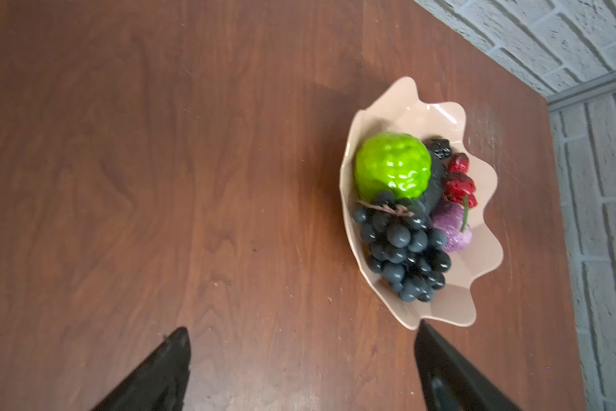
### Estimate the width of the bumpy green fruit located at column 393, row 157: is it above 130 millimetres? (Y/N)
N

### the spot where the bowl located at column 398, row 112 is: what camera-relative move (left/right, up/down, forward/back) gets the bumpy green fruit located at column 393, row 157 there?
right by 28 millimetres, up by 57 millimetres, forward by 63 millimetres

